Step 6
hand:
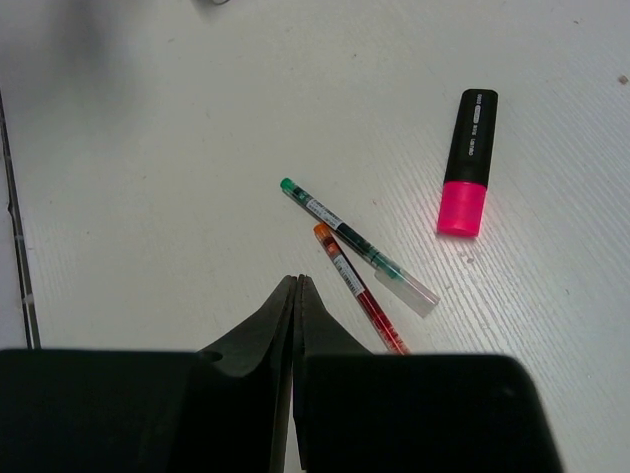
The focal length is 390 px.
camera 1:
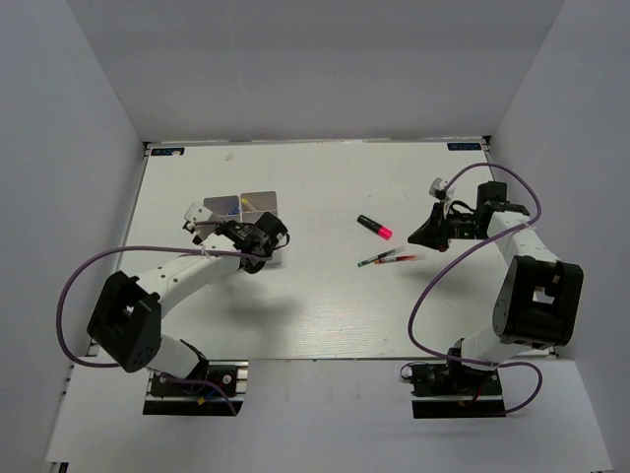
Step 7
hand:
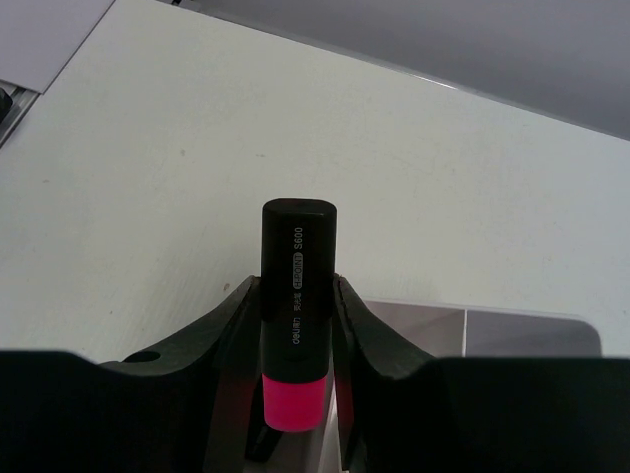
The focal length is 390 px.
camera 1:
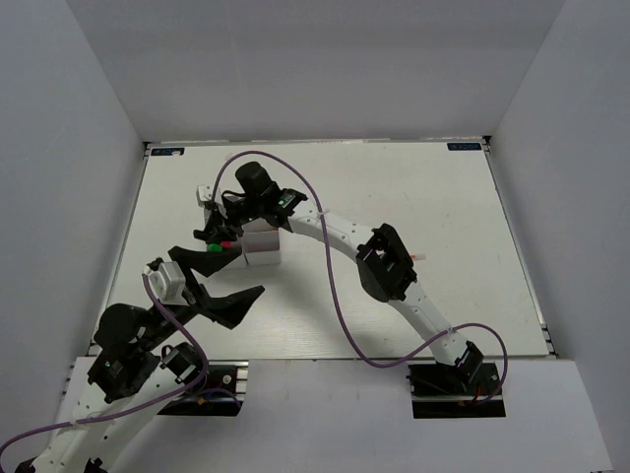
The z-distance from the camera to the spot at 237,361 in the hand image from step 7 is 8.8cm.
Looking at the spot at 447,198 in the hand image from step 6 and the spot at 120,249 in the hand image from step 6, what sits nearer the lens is the spot at 447,198 in the hand image from step 6.
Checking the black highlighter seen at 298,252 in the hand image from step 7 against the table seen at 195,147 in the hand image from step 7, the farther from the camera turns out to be the table.
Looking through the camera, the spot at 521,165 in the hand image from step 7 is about 35.3cm away.
